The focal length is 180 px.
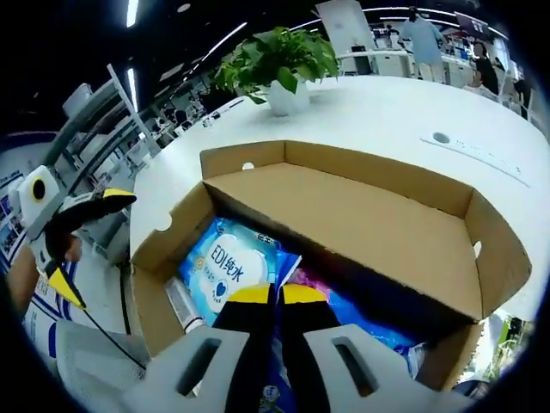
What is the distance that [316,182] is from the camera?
0.681 feet

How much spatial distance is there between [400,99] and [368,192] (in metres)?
0.442

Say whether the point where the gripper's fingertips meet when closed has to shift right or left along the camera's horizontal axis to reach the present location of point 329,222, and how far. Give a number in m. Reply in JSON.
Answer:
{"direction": "right", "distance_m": 0.026}

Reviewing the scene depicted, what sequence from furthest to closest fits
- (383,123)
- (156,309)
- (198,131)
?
(198,131) → (383,123) → (156,309)

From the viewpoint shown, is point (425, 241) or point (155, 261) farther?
point (155, 261)

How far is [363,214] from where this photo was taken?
5.24 inches

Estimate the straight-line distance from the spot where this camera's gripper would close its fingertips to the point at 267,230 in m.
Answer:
0.043

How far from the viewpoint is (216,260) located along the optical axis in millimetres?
181

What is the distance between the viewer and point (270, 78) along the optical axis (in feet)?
1.373

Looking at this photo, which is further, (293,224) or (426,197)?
(426,197)

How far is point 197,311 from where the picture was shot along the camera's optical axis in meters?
0.161

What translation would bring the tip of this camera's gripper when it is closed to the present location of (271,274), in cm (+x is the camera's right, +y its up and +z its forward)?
(-1.5, 0.0, 0.6)

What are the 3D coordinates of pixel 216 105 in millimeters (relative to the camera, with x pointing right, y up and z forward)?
(-950, 1555, 2474)

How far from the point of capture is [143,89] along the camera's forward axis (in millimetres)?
3832

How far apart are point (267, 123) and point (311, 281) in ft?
1.768

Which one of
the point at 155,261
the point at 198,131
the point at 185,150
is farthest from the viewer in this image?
the point at 198,131

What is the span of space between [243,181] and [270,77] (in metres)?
0.383

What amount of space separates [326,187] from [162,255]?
0.720 feet

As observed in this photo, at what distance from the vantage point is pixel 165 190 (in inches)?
20.47

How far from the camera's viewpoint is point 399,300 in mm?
71

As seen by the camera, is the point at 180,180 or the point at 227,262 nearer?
the point at 227,262

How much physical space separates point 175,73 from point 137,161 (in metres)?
5.113

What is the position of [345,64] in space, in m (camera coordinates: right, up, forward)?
(1.658, 3.321, 3.184)

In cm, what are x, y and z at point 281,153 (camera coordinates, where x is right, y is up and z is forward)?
(0.9, 8.3, 29.6)

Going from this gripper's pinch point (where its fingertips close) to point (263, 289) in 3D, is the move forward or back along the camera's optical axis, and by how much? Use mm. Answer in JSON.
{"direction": "back", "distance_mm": 34}

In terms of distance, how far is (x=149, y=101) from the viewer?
4330mm

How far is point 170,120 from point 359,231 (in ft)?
19.631
